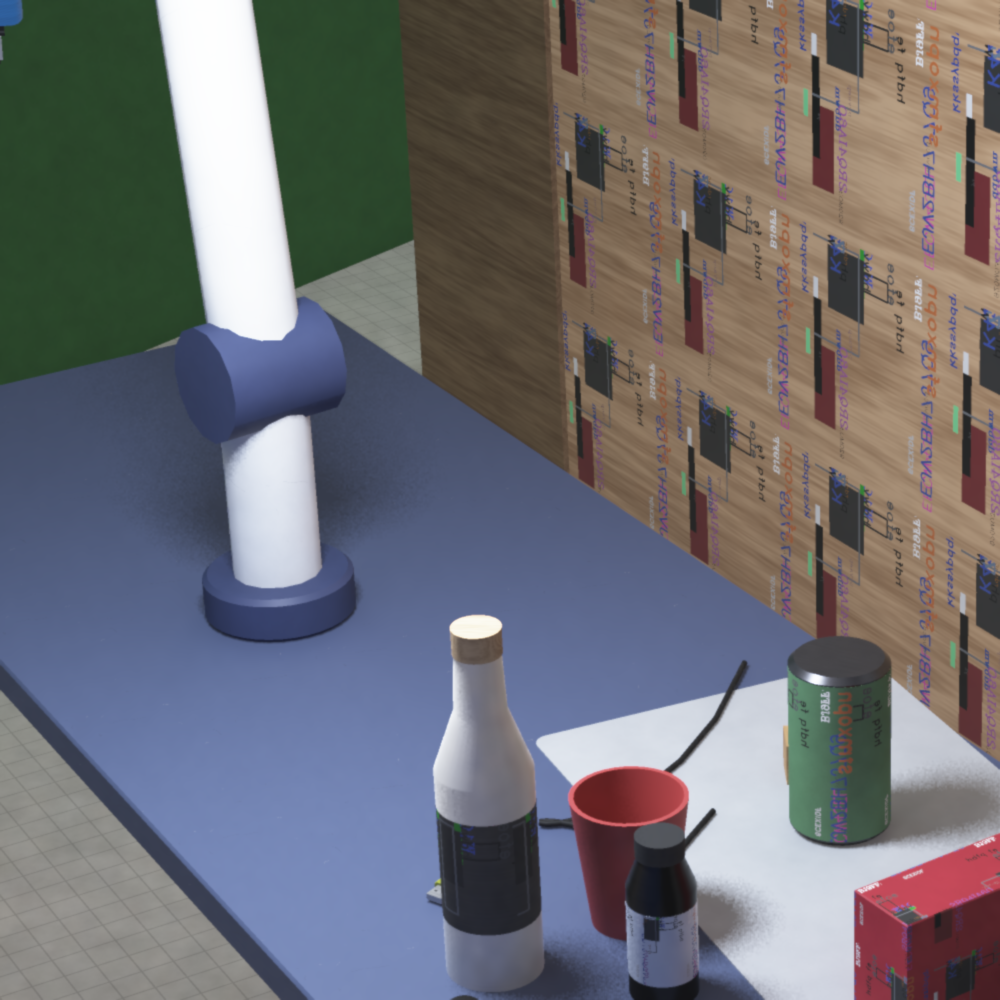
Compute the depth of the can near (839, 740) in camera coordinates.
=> Looks like 1.99 m.
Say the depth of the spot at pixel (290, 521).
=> 2.32 m, roughly.
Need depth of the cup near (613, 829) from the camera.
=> 1.90 m, roughly.
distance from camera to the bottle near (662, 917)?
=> About 1.84 m.
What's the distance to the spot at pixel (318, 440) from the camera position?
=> The depth is 2.68 m.
